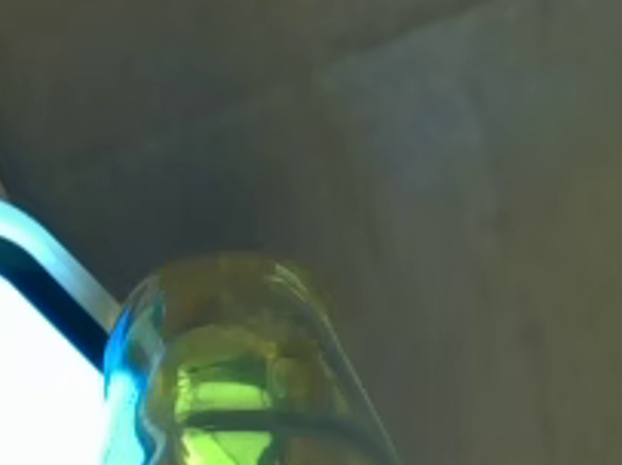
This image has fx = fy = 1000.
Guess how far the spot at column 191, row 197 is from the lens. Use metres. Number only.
0.268
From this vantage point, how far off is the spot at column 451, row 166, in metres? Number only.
0.226
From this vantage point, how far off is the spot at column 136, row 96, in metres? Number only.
0.265
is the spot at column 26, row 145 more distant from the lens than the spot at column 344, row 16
Yep
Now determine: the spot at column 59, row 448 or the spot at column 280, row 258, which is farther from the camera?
spot at column 280, row 258
